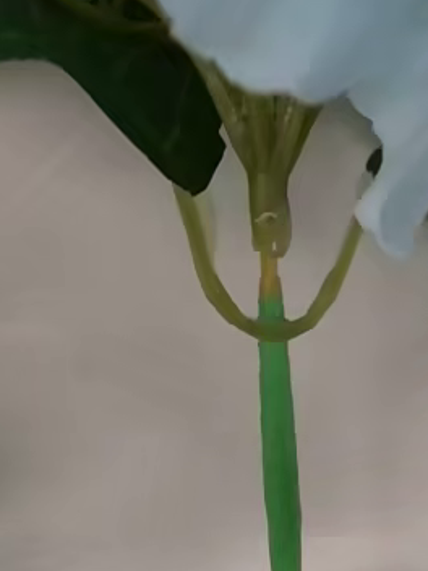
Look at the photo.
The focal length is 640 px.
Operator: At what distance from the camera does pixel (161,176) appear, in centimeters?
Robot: 11.8
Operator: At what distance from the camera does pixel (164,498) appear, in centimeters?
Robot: 12.3
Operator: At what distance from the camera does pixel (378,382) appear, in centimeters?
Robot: 11.3
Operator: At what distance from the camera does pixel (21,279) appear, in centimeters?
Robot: 12.4
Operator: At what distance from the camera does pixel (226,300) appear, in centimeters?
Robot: 11.7
